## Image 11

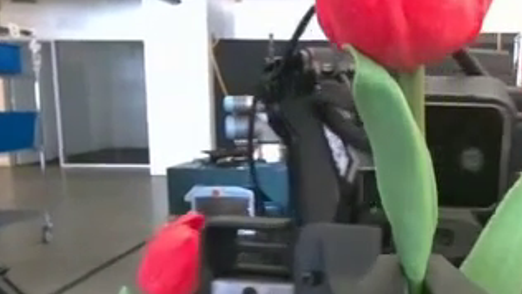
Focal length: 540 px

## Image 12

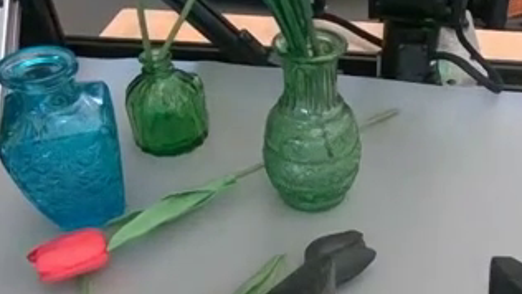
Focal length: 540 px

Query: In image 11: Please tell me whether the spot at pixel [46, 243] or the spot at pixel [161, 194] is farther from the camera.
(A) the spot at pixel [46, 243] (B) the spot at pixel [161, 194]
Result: (B)
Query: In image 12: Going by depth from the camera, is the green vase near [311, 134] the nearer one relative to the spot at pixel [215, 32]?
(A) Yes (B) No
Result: (A)
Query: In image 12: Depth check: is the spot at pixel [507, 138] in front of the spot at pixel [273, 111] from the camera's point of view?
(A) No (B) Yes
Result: (A)
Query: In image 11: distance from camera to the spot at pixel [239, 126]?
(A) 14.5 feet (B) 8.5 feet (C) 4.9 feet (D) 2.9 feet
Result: (B)
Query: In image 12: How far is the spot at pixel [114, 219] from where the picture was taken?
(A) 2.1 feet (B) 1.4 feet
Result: (B)
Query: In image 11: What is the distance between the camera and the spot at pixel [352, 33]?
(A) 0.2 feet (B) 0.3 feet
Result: (B)
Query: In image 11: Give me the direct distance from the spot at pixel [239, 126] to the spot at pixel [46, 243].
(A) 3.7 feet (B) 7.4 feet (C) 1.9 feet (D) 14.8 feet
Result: (B)
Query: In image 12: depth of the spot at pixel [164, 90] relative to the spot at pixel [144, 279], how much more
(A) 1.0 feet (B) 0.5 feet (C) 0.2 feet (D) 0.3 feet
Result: (D)
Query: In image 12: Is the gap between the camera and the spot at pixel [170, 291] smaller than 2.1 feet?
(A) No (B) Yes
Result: (B)
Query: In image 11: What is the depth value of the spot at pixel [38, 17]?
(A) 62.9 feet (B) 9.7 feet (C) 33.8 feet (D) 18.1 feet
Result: (D)
